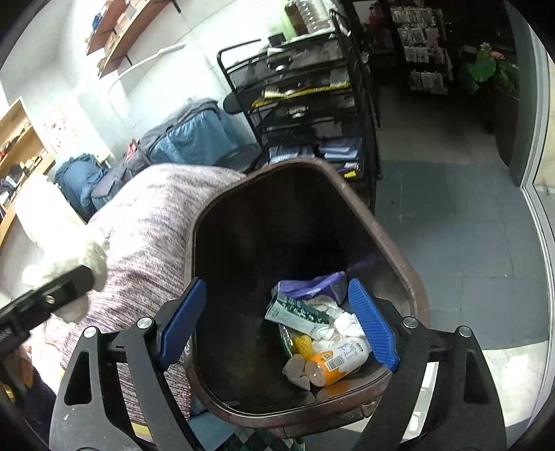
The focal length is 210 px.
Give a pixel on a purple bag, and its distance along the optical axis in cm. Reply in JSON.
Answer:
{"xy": [312, 286], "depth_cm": 42.0}

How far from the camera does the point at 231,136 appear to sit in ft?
3.746

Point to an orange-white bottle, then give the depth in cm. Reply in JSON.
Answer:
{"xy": [338, 360], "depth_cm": 27.6}

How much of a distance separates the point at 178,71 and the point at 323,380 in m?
1.603

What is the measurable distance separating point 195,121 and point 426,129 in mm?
1691

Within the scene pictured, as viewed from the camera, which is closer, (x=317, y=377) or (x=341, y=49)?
(x=317, y=377)

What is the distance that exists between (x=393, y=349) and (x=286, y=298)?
1.090ft

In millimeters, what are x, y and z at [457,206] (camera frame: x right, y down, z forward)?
(916, -92, 809)

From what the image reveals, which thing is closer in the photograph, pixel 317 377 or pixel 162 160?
pixel 317 377

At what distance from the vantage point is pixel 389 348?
63 millimetres

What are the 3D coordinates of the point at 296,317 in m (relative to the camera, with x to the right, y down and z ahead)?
(0.031, 0.166, 0.358)

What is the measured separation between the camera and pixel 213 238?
0.310 metres

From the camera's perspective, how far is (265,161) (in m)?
0.706

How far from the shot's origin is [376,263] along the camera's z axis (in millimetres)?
195

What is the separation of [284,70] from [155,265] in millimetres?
519

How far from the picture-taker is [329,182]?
25.6 cm

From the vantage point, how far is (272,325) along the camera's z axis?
0.378 metres

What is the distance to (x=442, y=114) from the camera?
138.1 centimetres

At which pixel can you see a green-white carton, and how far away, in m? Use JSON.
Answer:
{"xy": [295, 314], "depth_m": 0.360}

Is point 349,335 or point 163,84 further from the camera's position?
point 163,84
